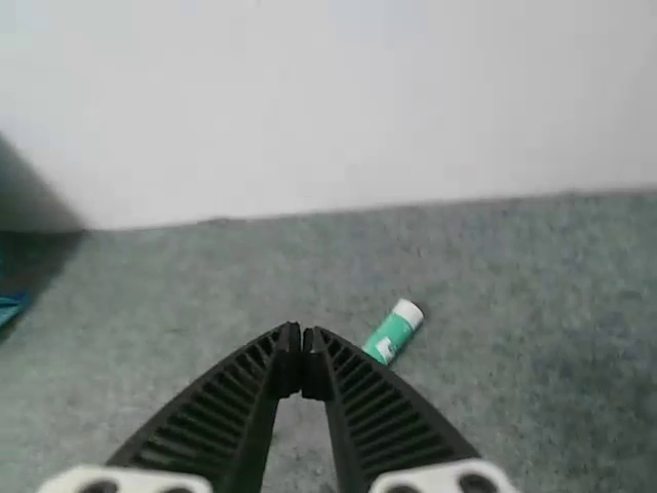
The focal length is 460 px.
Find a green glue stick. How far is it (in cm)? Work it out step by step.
Pixel: (392, 331)
Edges: (382, 321), (407, 341)
Size in pixels = √((407 − 382)² + (341 − 321)²) = 32 px
True size ≈ 2.1 cm
Distance from the camera = focal length × true size / size in pixels = 460 × 2.1 / 32 = 30.2 cm
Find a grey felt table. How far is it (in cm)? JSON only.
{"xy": [534, 298], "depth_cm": 30.8}
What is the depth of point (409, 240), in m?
0.374
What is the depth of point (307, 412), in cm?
31.2
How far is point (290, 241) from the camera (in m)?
0.419
